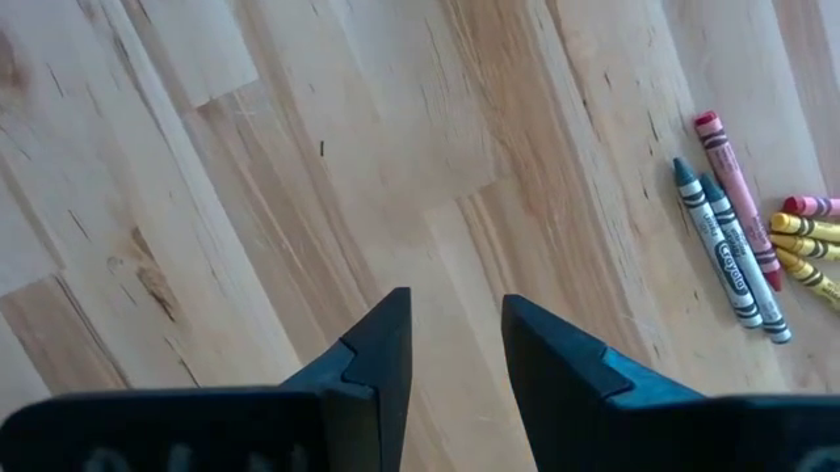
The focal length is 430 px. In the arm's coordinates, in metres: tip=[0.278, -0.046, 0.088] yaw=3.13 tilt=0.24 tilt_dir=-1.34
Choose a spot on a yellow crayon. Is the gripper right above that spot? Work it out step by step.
Yellow crayon: pixel (801, 269)
Spot straight below the gripper: (462, 249)
Error right in the picture ≈ 0.159 m
Error up in the picture ≈ -0.008 m
Picture right, in the arm's axes = (cos(yaw), sin(yaw)) = (cos(3.13), sin(3.13)) = (-1.000, 0.012)
Picture up, in the arm's axes = (-sin(yaw), cos(yaw)) = (-0.012, -1.000)
Move = error right · picture right + error up · picture up = 0.159 · (-1.000, 0.012) + (-0.008) · (-0.012, -1.000) = (-0.159, 0.010) m
Goal = tip + move = (0.278, -0.046) + (-0.159, 0.010) = (0.119, -0.036) m
Distance to move = √((-0.159)² + 0.010²) = 0.159 m
Lined up (within 0.02 m)? 0.159 ≥ 0.02, so no
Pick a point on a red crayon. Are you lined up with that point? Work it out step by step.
Red crayon: pixel (801, 205)
Spot straight below the gripper: (462, 249)
Error right in the picture ≈ 0.155 m
Error up in the picture ≈ 0.022 m
Picture right, in the arm's axes = (cos(yaw), sin(yaw)) = (cos(3.13), sin(3.13)) = (-1.000, 0.012)
Picture up, in the arm's axes = (-sin(yaw), cos(yaw)) = (-0.012, -1.000)
Move = error right · picture right + error up · picture up = 0.155 · (-1.000, 0.012) + 0.022 · (-0.012, -1.000) = (-0.155, -0.020) m
Goal = tip + move = (0.278, -0.046) + (-0.155, -0.020) = (0.123, -0.066) m
Distance to move = √((-0.155)² + (-0.020)²) = 0.156 m
Lined up (within 0.02 m)? 0.156 ≥ 0.02, so no
